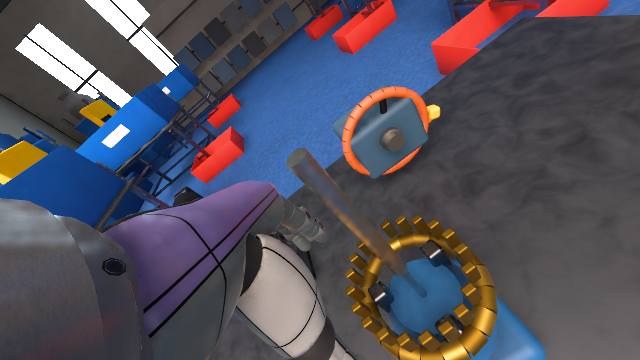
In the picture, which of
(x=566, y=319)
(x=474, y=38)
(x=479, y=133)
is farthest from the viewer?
(x=474, y=38)

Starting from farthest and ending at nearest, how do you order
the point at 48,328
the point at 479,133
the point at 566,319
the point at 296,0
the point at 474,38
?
the point at 296,0, the point at 474,38, the point at 479,133, the point at 566,319, the point at 48,328

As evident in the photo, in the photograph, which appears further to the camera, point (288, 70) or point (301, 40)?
point (301, 40)

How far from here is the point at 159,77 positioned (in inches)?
346.57

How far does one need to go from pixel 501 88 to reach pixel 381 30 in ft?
12.358

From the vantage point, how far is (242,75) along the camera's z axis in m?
9.078

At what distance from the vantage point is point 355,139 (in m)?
0.523

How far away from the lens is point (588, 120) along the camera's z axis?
1.544 ft

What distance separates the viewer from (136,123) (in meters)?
3.743

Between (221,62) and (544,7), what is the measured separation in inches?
348.17

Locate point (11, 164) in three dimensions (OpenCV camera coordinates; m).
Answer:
(-5.114, -0.257, 4.031)

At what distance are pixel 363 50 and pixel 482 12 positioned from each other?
1892 millimetres

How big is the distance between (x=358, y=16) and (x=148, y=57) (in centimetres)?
786.0

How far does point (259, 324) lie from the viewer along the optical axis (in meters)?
0.084

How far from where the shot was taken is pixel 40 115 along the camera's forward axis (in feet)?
27.778

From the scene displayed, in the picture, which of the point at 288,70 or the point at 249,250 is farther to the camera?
the point at 288,70

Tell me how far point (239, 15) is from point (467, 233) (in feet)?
31.521

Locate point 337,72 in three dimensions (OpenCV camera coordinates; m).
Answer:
(0.269, -1.654, 3.742)

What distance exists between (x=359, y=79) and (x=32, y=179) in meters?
3.189

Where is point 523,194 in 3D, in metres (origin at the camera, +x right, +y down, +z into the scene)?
(0.381, 0.027, 0.455)

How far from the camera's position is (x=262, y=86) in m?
6.204

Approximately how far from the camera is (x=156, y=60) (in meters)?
8.401

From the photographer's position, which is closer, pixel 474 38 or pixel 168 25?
pixel 474 38
